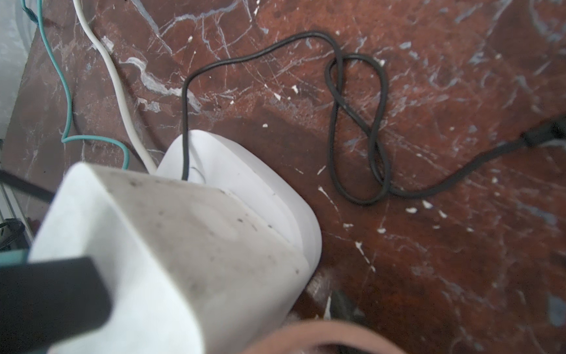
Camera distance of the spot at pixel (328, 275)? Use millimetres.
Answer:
110
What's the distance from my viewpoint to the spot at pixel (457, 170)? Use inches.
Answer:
3.6
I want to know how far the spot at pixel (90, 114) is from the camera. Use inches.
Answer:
8.8
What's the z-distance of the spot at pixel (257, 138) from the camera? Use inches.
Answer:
5.2
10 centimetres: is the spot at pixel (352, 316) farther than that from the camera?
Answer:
No
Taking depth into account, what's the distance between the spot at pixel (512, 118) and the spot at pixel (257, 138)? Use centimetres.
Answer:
11.1
